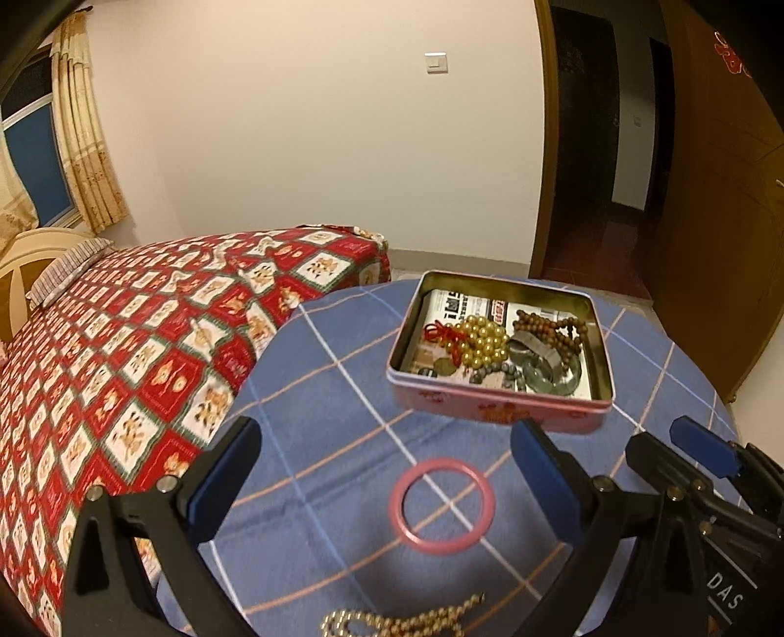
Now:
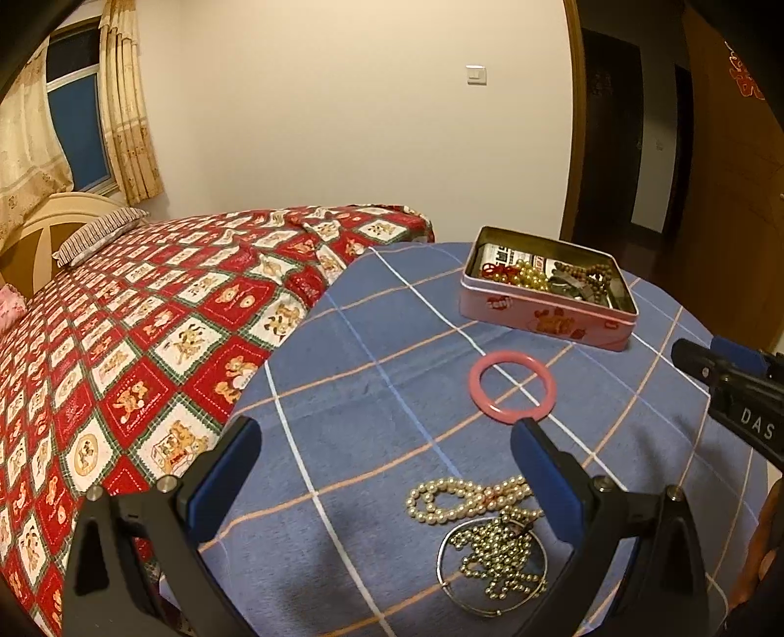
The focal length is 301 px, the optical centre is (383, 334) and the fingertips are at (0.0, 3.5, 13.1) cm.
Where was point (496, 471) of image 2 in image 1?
[412, 603]
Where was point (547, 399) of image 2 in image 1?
[482, 519]
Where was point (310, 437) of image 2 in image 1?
[234, 561]
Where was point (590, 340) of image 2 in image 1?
[551, 427]
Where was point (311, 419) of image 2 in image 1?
[234, 543]
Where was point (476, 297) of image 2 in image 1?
[406, 390]
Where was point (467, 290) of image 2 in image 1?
[393, 383]
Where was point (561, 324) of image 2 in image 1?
[513, 415]
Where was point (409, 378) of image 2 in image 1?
[327, 496]
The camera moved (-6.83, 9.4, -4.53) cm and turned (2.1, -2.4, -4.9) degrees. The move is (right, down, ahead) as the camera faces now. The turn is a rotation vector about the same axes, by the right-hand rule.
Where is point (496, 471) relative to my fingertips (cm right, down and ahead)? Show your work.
In image 1: (412, 603)
Lens distortion: too large to triangulate
Depth by eye ≈ 17.9 cm
Right of the camera ≈ 7.7 cm
Down from the camera ≈ 9.4 cm
Offset = (right, down, depth) - fingertips = (7.7, 9.4, 17.9) - (0.0, 3.5, 13.1) = (7.7, 5.9, 4.8) cm
Is that point where the fingertips would close? no
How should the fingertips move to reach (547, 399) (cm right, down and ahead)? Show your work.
In image 1: (482, 519)
Lens distortion: too large to triangulate
Depth by eye ≈ 21.5 cm
Right of the camera ≈ 13.4 cm
Down from the camera ≈ 5.3 cm
Offset = (right, down, depth) - fingertips = (13.4, 5.3, 21.5) - (0.0, 3.5, 13.1) = (13.4, 1.8, 8.4) cm
Is that point where the fingertips would close? no
